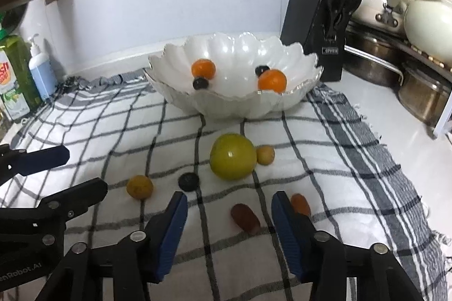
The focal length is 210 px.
Is it accurate to tell a viewer of this photo that the yellow-green fruit near column 233, row 157 sits on the left side of the small yellow fruit near column 140, row 186?
=> no
Suppose a cable pulls the yellow-green fruit near column 233, row 157 and the black knife block near column 307, row 16 toward the lens at the same speed. Does the black knife block near column 307, row 16 arrive first?
=> no
First claim: the black knife block near column 307, row 16 is nearer the camera than the yellow-green fruit near column 233, row 157. Second claim: the yellow-green fruit near column 233, row 157 is nearer the camera than the black knife block near column 307, row 16. Which is true, the second claim or the first claim?
=> the second claim
Where would you grab the black knife block near column 307, row 16, its right or left side, to pull it out toward the nearest side edge of the image?
=> right
Would the black knife block near column 307, row 16 have a smaller row number than the yellow-green fruit near column 233, row 157 in an image array where row 0 is the top?
=> yes
Suppose the black knife block near column 307, row 16 stays put and the yellow-green fruit near column 233, row 157 gets nudged toward it. Seen from the camera, does the yellow-green fruit near column 233, row 157 slide left or right?
=> right
